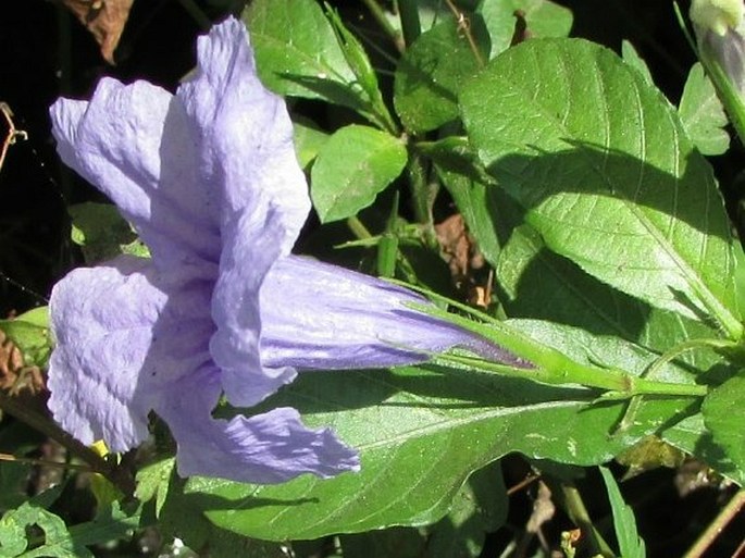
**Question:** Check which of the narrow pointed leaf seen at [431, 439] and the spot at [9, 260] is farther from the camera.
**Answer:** the spot at [9, 260]

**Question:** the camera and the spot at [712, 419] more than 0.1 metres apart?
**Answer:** yes

